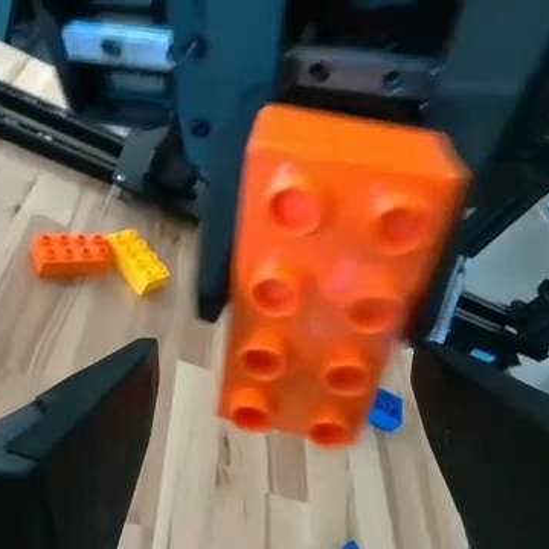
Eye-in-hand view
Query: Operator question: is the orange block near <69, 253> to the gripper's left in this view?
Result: yes
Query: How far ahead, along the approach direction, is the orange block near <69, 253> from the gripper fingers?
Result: about 325 mm
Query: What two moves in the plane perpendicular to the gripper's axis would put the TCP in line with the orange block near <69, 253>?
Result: left 173 mm, down 74 mm
